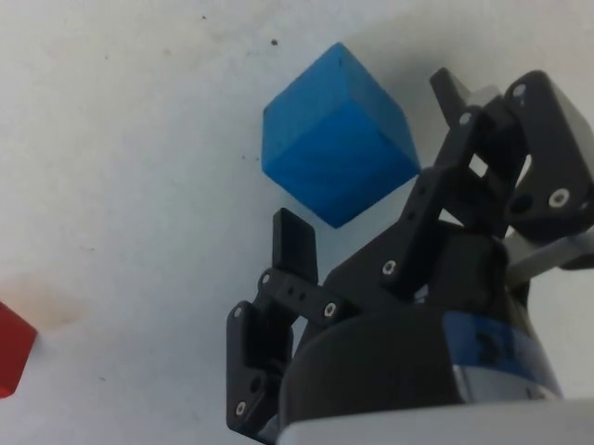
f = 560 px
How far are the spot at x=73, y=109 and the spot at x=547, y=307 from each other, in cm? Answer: I get 31.8 centimeters.
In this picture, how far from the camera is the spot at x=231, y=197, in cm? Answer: Approximately 31.2 centimeters.
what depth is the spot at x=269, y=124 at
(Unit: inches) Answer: About 9.9 inches from the camera.
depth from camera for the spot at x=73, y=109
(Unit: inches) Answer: That's 10.7 inches.
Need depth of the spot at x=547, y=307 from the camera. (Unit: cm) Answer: 38.6 centimeters from the camera.
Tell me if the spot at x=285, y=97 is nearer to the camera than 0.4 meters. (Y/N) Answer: Y
